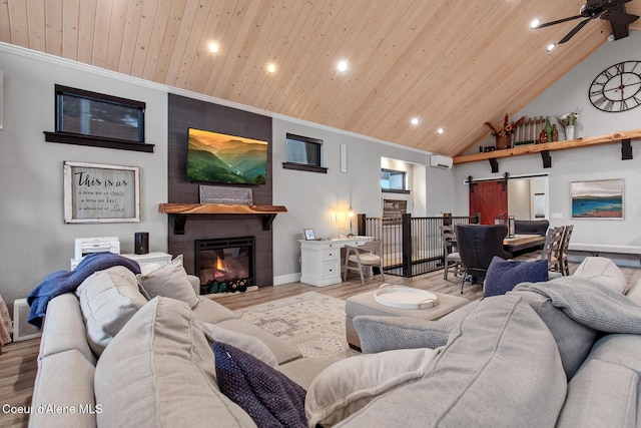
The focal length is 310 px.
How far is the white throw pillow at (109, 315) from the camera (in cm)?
116.6
